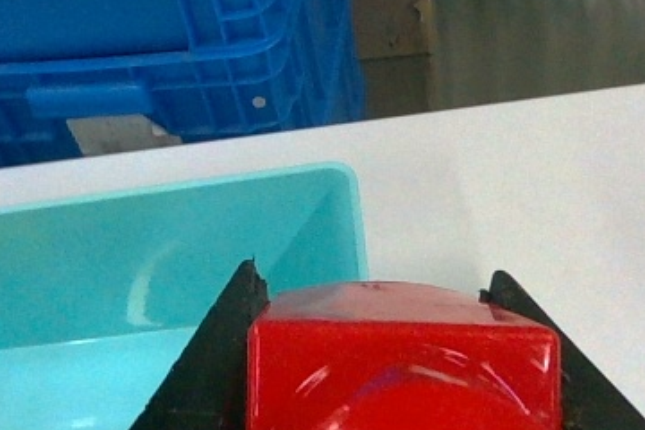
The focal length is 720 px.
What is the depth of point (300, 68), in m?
0.622
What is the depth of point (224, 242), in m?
0.364
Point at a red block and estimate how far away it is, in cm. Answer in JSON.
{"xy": [405, 409], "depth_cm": 6.1}
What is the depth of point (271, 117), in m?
0.585
